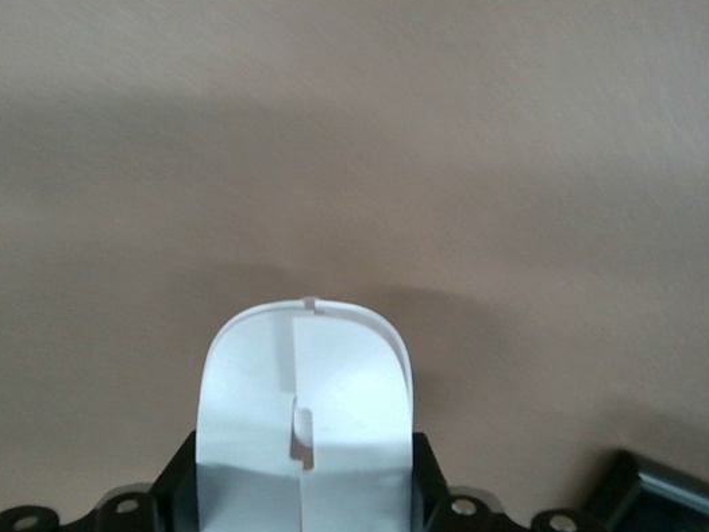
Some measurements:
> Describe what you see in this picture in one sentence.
A white, round-topped part with a slot down its middle sticks up from the bottom edge, flanked by black pieces with round metallic-looking fasteners, in front of a plain greyish-beige surface with soft shadows, and part of a dark object shows in the lower right corner.
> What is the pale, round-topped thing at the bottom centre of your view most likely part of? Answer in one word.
Gripper
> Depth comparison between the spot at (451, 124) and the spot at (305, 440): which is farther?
spot at (451, 124)
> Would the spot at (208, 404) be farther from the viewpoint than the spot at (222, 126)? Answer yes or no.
No.
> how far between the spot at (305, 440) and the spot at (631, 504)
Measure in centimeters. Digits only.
11
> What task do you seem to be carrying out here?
Unclear; no task is evident
